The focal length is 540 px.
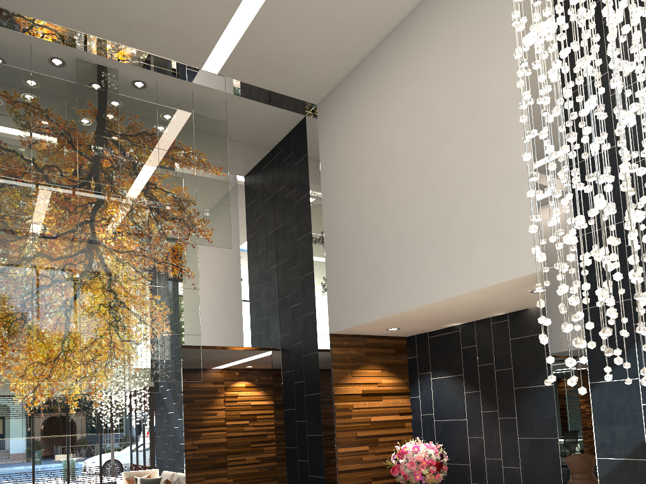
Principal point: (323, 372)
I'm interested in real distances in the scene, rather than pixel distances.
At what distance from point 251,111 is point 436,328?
12.8 feet

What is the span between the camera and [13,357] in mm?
5543

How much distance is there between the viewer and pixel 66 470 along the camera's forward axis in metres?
6.53

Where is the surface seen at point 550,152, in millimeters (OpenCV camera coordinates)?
(1134, -1100, 2712)

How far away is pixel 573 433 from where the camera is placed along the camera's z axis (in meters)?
4.17

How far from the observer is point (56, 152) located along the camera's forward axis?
19.6 ft

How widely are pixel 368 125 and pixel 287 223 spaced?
211 cm

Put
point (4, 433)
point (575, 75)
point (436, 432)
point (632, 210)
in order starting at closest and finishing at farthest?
point (632, 210), point (575, 75), point (4, 433), point (436, 432)

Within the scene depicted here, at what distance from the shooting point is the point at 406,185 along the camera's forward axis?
5808mm

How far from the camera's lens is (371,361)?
7387 mm

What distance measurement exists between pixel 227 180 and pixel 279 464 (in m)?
4.13

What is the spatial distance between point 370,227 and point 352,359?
69.1 inches

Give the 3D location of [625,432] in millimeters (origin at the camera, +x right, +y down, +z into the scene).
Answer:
(2132, 419, 3833)

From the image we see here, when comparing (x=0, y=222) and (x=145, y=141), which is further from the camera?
(x=145, y=141)

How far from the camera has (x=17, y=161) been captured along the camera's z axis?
5.74 m

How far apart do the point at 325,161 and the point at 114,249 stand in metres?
2.95

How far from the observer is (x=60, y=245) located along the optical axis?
5.89 metres

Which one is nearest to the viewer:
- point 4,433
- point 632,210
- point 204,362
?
point 632,210

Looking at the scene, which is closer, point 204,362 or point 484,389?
point 484,389

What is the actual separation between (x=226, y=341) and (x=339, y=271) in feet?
6.55

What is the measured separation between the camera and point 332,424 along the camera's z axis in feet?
23.1

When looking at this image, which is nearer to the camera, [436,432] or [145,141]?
[145,141]

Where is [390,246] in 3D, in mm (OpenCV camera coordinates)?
(752, -1396, 6029)
